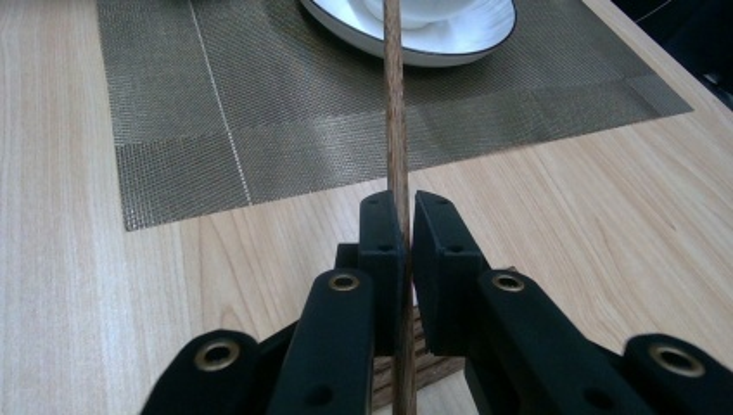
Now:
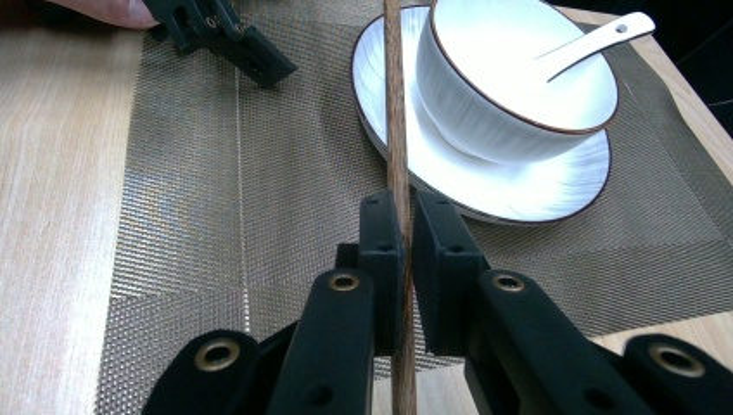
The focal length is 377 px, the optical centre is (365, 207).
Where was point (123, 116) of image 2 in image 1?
[91, 22]
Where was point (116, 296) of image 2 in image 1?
[120, 144]
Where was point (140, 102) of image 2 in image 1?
[104, 10]
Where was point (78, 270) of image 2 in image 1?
[82, 130]
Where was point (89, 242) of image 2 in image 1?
[86, 111]
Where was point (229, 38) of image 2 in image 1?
moved
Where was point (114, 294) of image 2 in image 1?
[118, 143]
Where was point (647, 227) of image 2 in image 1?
[559, 72]
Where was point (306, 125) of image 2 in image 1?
[256, 20]
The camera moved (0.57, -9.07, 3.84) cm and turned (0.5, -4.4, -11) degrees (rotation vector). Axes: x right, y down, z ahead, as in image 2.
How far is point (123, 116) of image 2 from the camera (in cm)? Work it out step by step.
In image 1: (91, 22)
Lens distortion: small
Corrected for the turn = (91, 22) rotated by (-0.5, 4.4, 11) degrees = (171, -9)
Shift in y = -9 - 116 = -125 px
Pixels from centre = -9 - 207 = -216 px
Depth = (focal length * move down - pixels from centre * move ahead) / shift = (377 * (-9.07) - (-216) * 3.84) / (-125) = (-3419.39 - (-829.44)) / (-125) = -2589.95 / (-125) = 20.7 cm
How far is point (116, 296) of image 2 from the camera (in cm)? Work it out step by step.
In image 1: (120, 144)
Lens distortion: small
Corrected for the turn = (120, 144) rotated by (-0.5, 4.4, 11) degrees = (175, 109)
Shift in y = 109 - 296 = -187 px
Pixels from centre = 109 - 207 = -98 px
Depth = (focal length * move down - pixels from centre * move ahead) / shift = (377 * (-9.07) - (-98) * 3.84) / (-187) = (-3419.39 - (-376.32)) / (-187) = -3043.07 / (-187) = 16.3 cm
